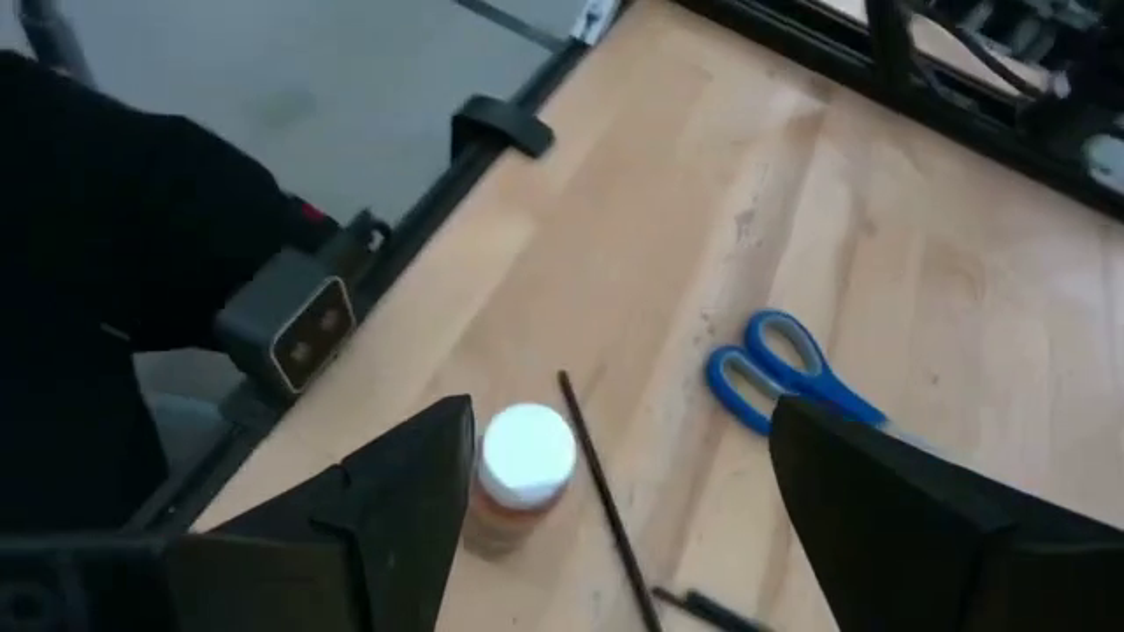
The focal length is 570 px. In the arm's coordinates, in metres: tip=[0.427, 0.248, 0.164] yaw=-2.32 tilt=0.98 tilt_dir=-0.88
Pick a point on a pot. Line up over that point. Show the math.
Pot: pixel (524, 450)
Going straight down, the gripper lands at: (522, 573)
Offset right in the picture ≈ -0.012 m
Offset up in the picture ≈ 0.013 m
Picture right, in the arm's axes = (cos(yaw), sin(yaw)) = (cos(-2.32), sin(-2.32)) = (-0.681, -0.732)
Picture up, in the arm's axes = (-sin(yaw), cos(yaw)) = (0.732, -0.681)
Move = offset right · picture right + offset up · picture up = -0.012 · (-0.681, -0.732) + 0.013 · (0.732, -0.681) = (0.018, 0.000) m
Goal = tip + move = (0.427, 0.248) + (0.018, 0.000) = (0.445, 0.248) m
Distance to move = √(0.018² + 0.000²) = 0.018 m
Lined up to begin with (within 0.02 m)? 0.018 < 0.02, so yes
